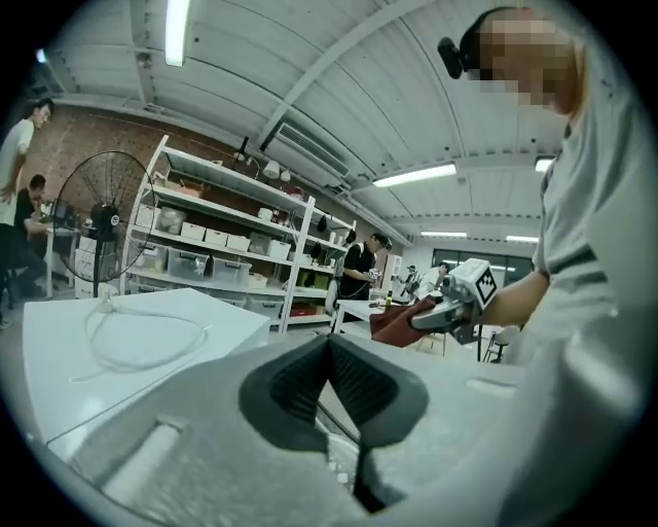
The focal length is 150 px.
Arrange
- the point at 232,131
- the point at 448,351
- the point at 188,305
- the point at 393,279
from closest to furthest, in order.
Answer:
the point at 188,305 → the point at 232,131 → the point at 448,351 → the point at 393,279

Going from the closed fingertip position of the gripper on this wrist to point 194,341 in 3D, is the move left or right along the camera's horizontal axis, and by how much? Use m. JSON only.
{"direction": "left", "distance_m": 0.216}

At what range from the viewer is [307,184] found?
8.907ft

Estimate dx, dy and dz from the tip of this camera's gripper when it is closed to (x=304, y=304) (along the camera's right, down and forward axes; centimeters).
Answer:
(-40.5, 73.1, 263.3)

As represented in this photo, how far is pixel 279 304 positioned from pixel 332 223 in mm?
1606

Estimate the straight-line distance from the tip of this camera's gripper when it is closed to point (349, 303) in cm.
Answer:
140.6

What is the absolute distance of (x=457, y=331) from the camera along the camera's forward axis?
22.7 centimetres

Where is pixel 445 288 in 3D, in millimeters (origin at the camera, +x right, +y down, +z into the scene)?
(240, 56, 267)

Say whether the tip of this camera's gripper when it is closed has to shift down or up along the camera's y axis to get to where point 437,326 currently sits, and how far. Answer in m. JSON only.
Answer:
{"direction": "down", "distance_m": 0.061}

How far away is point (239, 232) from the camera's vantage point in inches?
82.30

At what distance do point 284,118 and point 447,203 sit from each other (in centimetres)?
341.8

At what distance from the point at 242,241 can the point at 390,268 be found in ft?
14.546

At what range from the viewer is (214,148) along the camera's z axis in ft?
5.497

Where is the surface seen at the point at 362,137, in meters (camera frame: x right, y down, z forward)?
(0.493, -1.709, 1.785)

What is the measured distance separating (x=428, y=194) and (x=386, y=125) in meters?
1.811

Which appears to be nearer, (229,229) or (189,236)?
(189,236)

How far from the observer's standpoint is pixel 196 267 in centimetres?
133.9

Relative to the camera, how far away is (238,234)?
2.092 meters

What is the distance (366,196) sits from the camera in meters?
3.487

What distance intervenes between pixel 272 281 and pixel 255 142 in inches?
89.04

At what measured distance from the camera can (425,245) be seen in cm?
504.5

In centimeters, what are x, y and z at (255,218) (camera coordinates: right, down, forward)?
(-83.4, -49.6, 169.4)

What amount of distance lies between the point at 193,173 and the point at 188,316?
7.405 feet

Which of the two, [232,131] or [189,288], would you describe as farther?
[232,131]

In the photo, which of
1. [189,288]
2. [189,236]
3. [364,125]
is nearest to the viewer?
[189,288]

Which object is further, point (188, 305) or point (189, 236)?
point (189, 236)

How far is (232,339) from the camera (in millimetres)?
236
